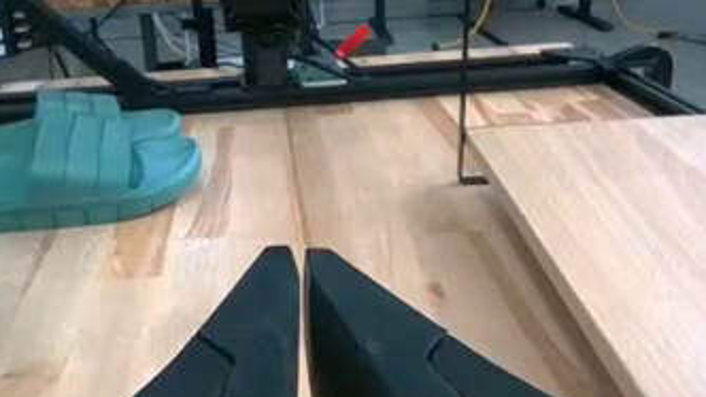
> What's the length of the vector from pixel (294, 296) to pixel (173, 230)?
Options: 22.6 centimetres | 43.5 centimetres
43.5 centimetres
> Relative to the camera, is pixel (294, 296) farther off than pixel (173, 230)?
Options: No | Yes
No
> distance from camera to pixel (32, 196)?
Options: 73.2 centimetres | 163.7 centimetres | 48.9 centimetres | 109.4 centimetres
48.9 centimetres
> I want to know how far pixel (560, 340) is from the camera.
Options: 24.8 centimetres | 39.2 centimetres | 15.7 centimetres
39.2 centimetres
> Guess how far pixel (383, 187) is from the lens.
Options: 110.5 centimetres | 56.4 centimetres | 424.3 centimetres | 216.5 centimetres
56.4 centimetres
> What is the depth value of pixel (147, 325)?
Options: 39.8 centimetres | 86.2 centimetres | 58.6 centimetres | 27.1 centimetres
39.8 centimetres
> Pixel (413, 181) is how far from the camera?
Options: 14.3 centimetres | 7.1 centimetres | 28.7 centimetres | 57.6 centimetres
57.6 centimetres
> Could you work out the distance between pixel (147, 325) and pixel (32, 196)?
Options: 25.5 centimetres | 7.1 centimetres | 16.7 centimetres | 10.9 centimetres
16.7 centimetres
